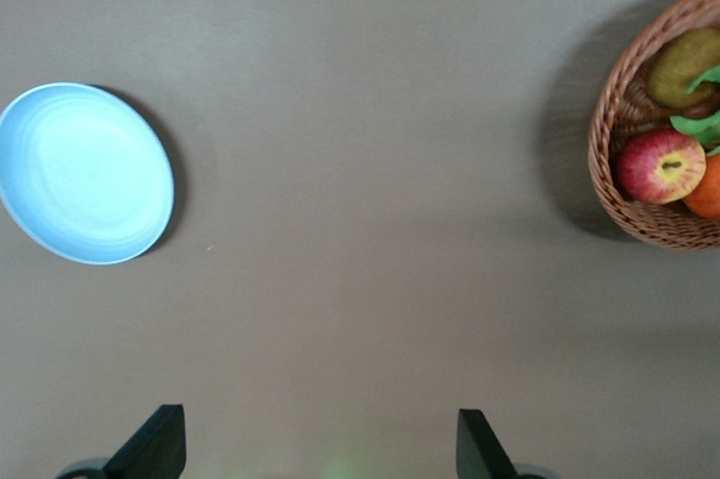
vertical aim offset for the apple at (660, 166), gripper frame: 12.6 cm up
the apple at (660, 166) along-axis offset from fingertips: 26.4 cm
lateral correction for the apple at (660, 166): 29.2 cm right
